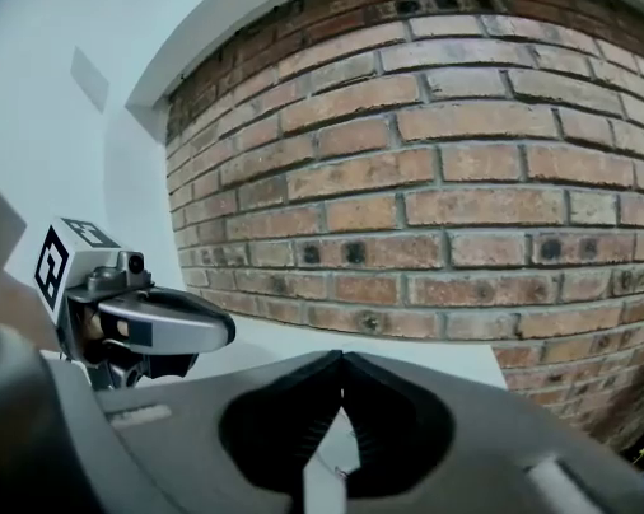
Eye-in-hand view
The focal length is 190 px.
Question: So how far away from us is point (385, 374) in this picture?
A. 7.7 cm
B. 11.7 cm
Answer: A

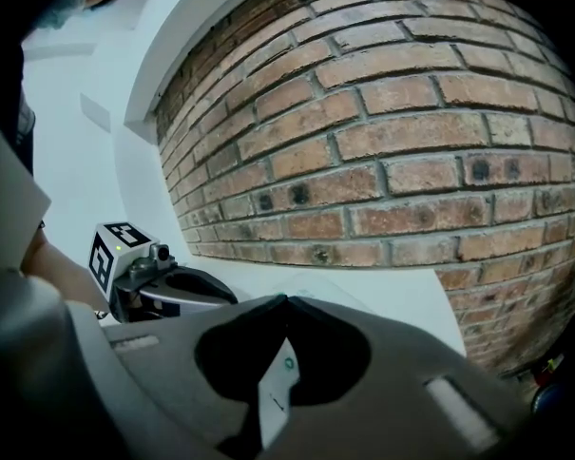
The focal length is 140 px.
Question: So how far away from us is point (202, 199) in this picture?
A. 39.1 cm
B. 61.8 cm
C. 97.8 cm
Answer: A

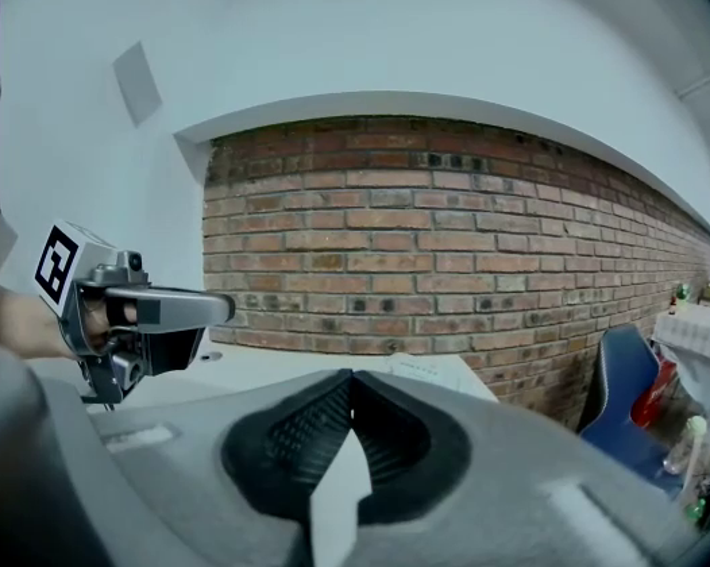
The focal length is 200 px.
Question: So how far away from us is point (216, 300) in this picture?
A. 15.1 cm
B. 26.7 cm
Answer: A

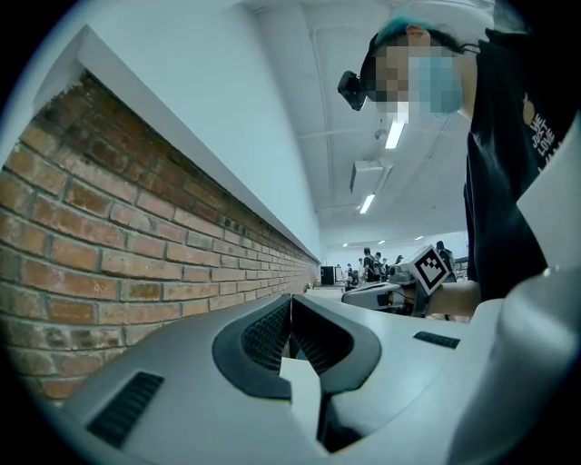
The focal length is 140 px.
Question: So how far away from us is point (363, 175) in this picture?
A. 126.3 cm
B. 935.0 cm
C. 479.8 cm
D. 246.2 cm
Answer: D

